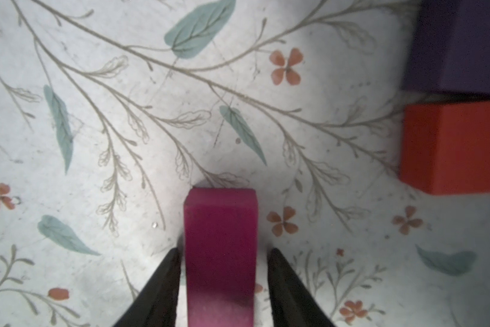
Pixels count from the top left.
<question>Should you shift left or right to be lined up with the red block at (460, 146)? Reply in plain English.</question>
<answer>To bring the tool in line with the red block at (460, 146), nudge it right.</answer>
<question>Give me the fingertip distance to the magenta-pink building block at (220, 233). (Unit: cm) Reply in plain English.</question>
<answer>From the fingertips, the distance to the magenta-pink building block at (220, 233) comes to 2.7 cm.</answer>
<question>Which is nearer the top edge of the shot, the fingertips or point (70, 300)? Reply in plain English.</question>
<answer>The fingertips are closer to the top edge than point (70, 300).</answer>
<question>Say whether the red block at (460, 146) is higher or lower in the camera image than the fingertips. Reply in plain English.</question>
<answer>The red block at (460, 146) is higher in the camera image.</answer>
